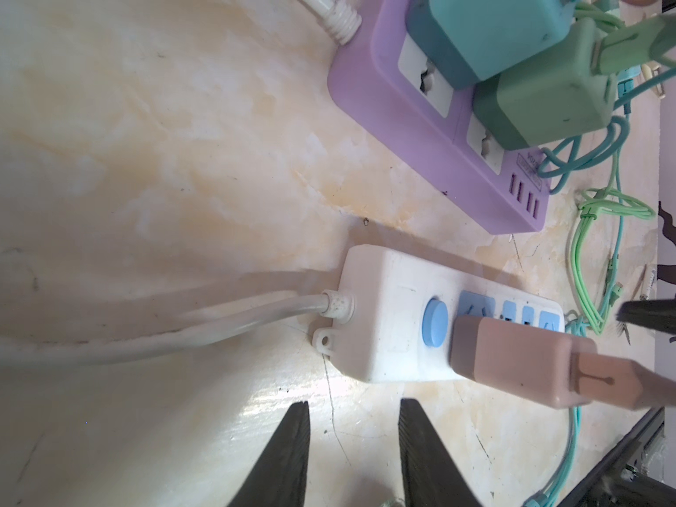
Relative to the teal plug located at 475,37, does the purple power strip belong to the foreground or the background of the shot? the background
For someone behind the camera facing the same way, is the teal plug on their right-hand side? yes
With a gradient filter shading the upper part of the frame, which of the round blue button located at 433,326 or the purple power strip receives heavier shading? the purple power strip
